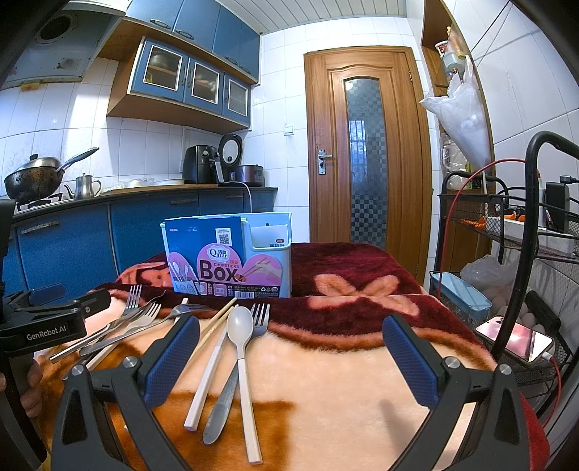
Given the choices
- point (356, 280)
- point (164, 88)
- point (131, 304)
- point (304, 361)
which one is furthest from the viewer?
point (164, 88)

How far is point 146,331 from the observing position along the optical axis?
20.1 cm

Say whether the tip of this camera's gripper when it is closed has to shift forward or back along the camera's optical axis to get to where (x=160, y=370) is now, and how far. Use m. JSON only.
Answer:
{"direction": "back", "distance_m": 0.065}

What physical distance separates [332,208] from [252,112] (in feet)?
3.463

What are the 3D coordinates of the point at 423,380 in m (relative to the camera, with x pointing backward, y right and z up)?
(-0.061, 0.049, -0.047)

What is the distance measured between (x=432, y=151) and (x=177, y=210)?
5.025 ft

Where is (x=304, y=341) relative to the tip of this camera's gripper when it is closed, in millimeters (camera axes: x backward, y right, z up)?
(-69, 12, -48)

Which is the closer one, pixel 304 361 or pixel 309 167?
pixel 304 361

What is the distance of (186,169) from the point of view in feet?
4.016

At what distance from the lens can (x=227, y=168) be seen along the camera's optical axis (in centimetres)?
148.6

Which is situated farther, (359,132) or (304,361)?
(359,132)

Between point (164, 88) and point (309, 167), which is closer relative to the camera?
point (164, 88)

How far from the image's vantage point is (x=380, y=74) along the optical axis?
1.106 meters

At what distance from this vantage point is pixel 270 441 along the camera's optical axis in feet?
0.312

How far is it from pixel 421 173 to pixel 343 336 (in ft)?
4.674

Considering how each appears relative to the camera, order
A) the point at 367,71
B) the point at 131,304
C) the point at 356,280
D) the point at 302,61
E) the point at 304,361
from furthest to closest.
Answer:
1. the point at 302,61
2. the point at 367,71
3. the point at 356,280
4. the point at 131,304
5. the point at 304,361

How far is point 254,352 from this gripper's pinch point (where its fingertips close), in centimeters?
8.3

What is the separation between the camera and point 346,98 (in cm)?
126.0

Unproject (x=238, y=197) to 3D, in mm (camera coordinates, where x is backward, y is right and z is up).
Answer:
(-1279, -309, 324)

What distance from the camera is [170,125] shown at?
1207mm

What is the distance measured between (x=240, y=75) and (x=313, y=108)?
2.122 ft

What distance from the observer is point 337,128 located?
1.346 meters

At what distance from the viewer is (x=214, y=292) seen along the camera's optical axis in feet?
0.956

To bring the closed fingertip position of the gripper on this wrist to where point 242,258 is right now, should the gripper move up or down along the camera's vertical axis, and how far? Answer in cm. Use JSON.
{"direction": "up", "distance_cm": 2.7}

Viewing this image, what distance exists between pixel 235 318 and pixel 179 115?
1.445 m

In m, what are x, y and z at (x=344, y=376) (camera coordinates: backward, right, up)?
(-0.149, 0.042, -0.096)

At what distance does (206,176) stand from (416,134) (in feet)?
4.561
